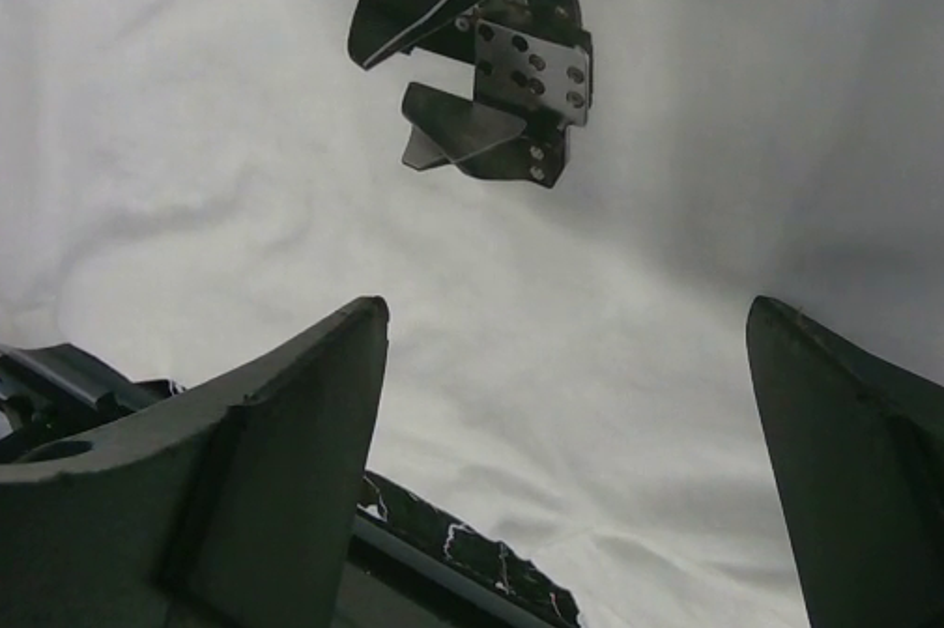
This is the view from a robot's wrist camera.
Question: Identify whether the cloth near [909, 146] is left or right of the gripper in the image.
Answer: From what I can see, right.

Question: Tell me how far into the scene the cloth near [909, 146] sits, measured from the camera. [centimetres]
Answer: Looks like 12.6 cm.

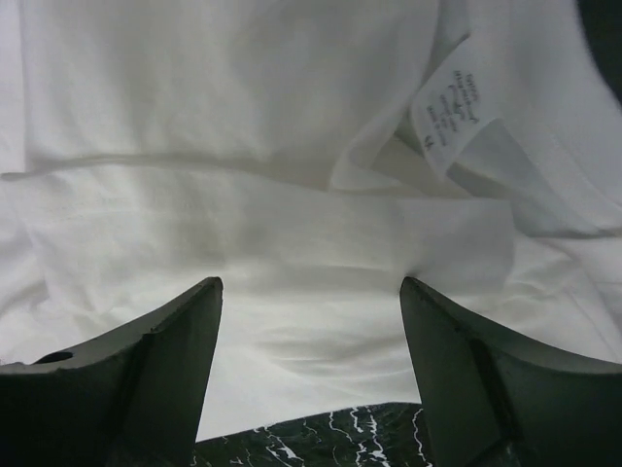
Question: Identify whether the cloth near [187, 141] is left or right of the gripper in the image.
Answer: From what I can see, left.

Question: Tell me how far into the scene the cloth near [187, 141] sits, measured from the camera. [centimetres]
Answer: Looks like 14.4 cm.

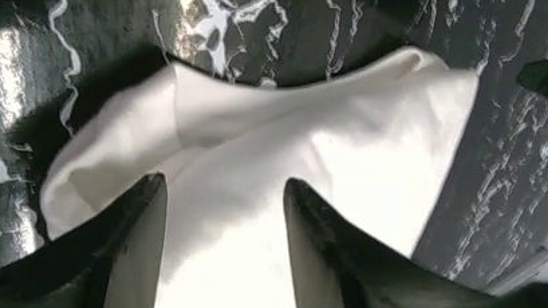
Question: Identify whether the cloth near [370, 135] is left or right of the gripper in the image.
Answer: From what I can see, right.

Question: Tell me how far into the scene the cloth near [370, 135] sits, measured from the camera. [centimetres]
Answer: Looks like 26.2 cm.

